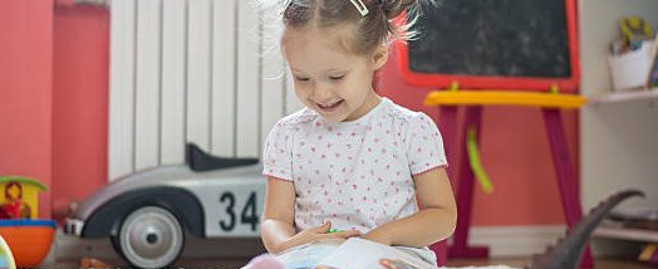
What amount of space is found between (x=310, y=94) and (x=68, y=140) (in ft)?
4.73

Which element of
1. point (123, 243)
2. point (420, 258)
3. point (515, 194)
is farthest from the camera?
point (515, 194)

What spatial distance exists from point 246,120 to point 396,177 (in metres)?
1.28

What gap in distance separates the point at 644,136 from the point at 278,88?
106 cm

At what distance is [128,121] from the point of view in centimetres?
241

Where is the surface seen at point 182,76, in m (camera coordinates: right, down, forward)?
(-0.39, -0.15, 2.45)

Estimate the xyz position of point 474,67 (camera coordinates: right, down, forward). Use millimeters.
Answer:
(363, -168, 2305)

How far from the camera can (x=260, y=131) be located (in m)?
2.49

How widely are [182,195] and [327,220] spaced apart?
1.10m

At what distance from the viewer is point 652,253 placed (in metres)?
2.31

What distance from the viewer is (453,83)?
226cm

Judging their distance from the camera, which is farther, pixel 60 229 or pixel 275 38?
pixel 60 229

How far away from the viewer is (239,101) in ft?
8.12

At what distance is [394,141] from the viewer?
1250 mm

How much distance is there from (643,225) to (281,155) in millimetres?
1432

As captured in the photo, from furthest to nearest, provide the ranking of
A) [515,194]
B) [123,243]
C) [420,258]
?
1. [515,194]
2. [123,243]
3. [420,258]

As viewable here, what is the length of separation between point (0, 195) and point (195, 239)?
53 centimetres

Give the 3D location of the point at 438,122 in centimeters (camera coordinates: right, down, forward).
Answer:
(27, -3, 231)

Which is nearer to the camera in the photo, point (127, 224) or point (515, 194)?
point (127, 224)

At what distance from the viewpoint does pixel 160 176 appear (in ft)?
7.43

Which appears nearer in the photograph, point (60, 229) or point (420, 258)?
point (420, 258)

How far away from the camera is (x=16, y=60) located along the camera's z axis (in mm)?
2306

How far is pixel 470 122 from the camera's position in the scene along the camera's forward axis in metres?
2.45
